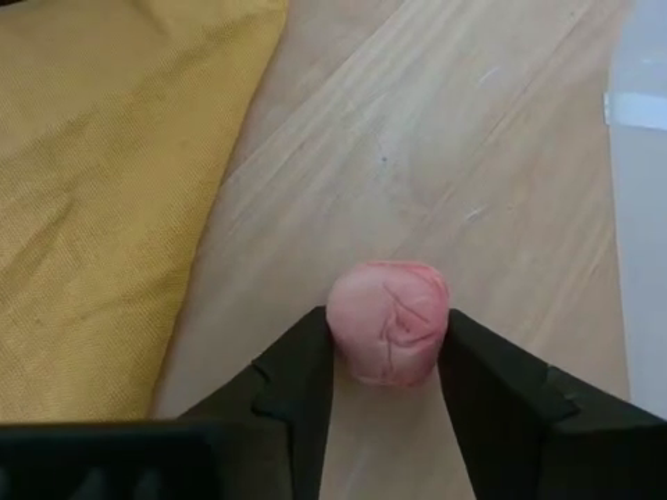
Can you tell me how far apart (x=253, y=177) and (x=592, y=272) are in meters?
0.096

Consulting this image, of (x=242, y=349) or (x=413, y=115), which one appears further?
(x=413, y=115)

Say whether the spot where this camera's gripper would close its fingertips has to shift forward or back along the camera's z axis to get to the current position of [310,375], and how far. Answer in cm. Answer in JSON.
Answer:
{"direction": "back", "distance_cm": 3.7}

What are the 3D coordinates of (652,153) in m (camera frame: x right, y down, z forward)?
(0.098, -0.030, 0.134)

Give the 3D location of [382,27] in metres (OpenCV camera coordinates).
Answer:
(0.015, -0.067, 0.135)

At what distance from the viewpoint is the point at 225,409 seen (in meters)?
0.061

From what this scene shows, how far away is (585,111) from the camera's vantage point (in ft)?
0.444

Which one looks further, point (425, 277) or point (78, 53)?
point (78, 53)

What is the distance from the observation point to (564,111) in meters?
0.134

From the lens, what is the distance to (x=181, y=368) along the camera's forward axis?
0.105 metres

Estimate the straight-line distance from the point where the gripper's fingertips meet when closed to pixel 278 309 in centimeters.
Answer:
2.8

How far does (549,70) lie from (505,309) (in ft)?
0.256

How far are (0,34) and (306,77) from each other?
0.080m

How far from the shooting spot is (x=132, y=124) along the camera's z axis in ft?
0.378

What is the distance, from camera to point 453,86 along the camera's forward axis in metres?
0.133

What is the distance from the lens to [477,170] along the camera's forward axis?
0.414 feet

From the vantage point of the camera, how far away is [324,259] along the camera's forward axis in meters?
0.115

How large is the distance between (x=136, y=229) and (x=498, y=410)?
0.087 meters

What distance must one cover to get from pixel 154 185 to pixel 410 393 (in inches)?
3.17

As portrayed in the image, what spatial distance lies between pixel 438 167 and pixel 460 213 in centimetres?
1.4

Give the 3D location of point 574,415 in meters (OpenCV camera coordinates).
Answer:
(0.031, 0.022, 0.057)

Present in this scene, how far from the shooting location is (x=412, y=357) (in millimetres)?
91

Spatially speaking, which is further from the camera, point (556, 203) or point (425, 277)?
point (556, 203)

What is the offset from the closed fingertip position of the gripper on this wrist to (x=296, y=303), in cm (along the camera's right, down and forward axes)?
(-2.3, -0.7, 0.3)

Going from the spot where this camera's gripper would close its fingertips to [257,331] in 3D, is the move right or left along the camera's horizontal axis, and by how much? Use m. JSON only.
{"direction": "left", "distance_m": 0.032}
